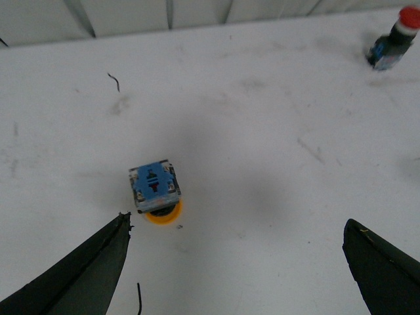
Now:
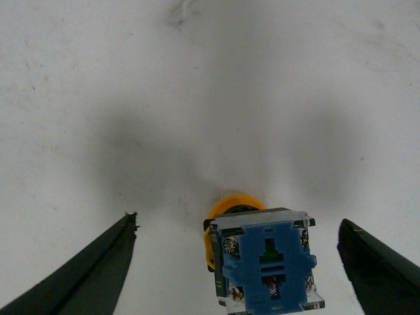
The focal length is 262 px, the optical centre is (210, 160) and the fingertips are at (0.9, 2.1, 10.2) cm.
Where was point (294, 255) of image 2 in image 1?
[161, 173]
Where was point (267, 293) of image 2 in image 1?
[151, 189]
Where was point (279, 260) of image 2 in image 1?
[155, 176]
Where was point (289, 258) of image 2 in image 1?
[159, 175]
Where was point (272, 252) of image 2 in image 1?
[152, 174]
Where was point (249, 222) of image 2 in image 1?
[141, 165]
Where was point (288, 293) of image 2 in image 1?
[160, 188]
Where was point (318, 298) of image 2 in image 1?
[174, 190]
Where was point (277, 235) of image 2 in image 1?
[153, 167]
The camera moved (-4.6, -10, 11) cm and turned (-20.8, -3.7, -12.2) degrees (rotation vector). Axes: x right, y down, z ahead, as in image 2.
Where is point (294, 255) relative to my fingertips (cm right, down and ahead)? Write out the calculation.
In image 1: (161, 173)
Lens distortion: small
With the camera's turn undone = (161, 173) rotated by (20.8, 3.7, 12.2) degrees = (185, 67)
Parallax in y = 67 - 255 = -188 px
Pixels from centre = 67 - 160 = -93 px
Depth = (focal length * move down - pixels from centre * move ahead) / parallax = (262 * (-10) - (-93) * 11) / (-188) = (-2620 - (-1023)) / (-188) = -1597 / (-188) = 8.5 cm
Right of the camera = (x - centre x) * depth / focal length = (294 - 210) * 8.5 / 262 = 2.7 cm
Down from the camera = (y - centre y) * depth / focal length = (255 - 160) * 8.5 / 262 = 3.1 cm
Offset = (right, down, depth) - fingertips = (2.7, 3.1, 8.5) - (0.9, 2.1, 10.2) = (1.8, 1.0, -1.7) cm
Between the fingers? yes
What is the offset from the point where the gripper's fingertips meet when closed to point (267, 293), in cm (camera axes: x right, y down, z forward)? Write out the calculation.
In image 1: (151, 189)
Lens distortion: small
With the camera's turn undone = (151, 189) rotated by (20.8, 3.7, 12.2) degrees = (172, 81)
Parallax in y = 81 - 293 = -212 px
Pixels from centre = 81 - 160 = -79 px
Depth = (focal length * move down - pixels from centre * move ahead) / parallax = (262 * (-10) - (-79) * 11) / (-212) = (-2620 - (-869)) / (-212) = -1751 / (-212) = 8.3 cm
Right of the camera = (x - centre x) * depth / focal length = (267 - 210) * 8.3 / 262 = 1.8 cm
Down from the camera = (y - centre y) * depth / focal length = (293 - 160) * 8.3 / 262 = 4.2 cm
Offset = (right, down, depth) - fingertips = (1.8, 4.2, 8.3) - (0.9, 2.1, 10.2) = (0.9, 2.1, -1.9) cm
Between the fingers? maybe
